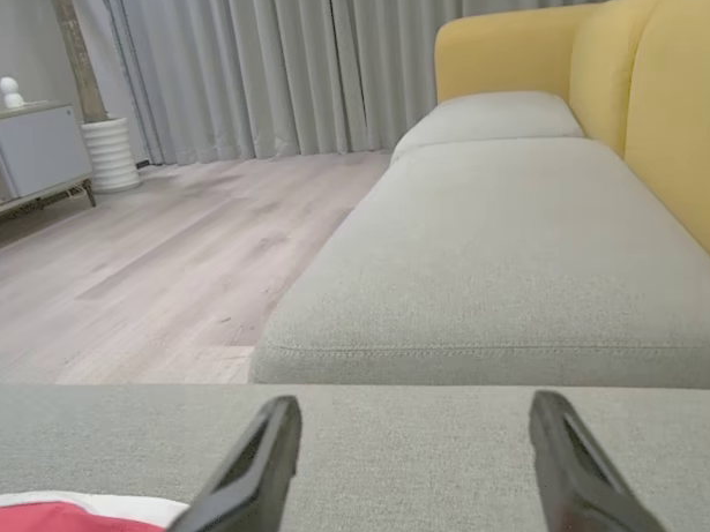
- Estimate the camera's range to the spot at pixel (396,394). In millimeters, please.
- around 426 millimeters
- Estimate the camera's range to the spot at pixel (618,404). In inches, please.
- around 14.7 inches
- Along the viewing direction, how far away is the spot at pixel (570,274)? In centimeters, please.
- around 63.5 centimeters
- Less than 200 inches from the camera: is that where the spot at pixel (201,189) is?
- yes
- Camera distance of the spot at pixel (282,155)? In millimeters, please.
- around 3984 millimeters
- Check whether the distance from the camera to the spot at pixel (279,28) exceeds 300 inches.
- no
